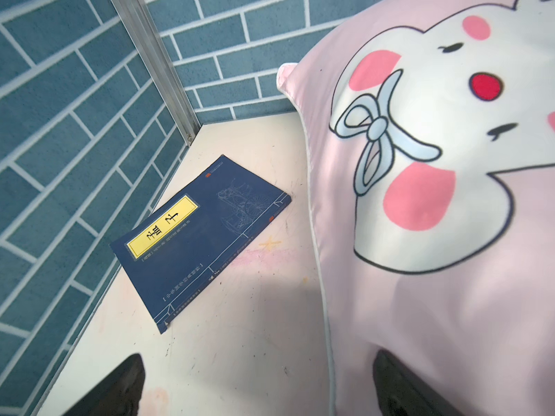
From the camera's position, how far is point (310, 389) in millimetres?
170

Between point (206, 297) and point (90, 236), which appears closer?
point (206, 297)

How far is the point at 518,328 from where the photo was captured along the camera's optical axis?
0.078 metres

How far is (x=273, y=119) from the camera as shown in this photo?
40.9 cm

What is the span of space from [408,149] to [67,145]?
0.364 meters

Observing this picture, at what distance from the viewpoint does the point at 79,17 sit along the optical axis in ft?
0.945

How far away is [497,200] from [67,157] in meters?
0.392

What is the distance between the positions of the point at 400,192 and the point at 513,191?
3.8 centimetres

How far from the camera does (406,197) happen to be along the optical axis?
4.57 inches

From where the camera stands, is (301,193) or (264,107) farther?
(264,107)

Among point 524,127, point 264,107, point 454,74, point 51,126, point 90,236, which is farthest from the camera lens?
point 264,107

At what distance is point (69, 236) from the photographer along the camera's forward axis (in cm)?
27.4

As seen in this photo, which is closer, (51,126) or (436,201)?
(436,201)

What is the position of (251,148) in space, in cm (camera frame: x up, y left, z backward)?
(8.7, 4.3, -36.7)

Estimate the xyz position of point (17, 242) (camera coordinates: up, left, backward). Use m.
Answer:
(-0.034, 0.275, -0.224)

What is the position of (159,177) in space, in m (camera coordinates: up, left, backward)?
(0.053, 0.222, -0.422)

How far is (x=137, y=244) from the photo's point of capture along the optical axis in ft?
0.901

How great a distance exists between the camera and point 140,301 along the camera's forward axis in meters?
0.237

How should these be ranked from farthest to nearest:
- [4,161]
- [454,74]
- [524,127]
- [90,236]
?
1. [90,236]
2. [4,161]
3. [454,74]
4. [524,127]

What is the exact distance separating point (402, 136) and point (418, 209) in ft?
0.128

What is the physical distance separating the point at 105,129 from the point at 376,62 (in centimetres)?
35.2

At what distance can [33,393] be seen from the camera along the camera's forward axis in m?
0.235

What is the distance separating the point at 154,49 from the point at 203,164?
200 millimetres
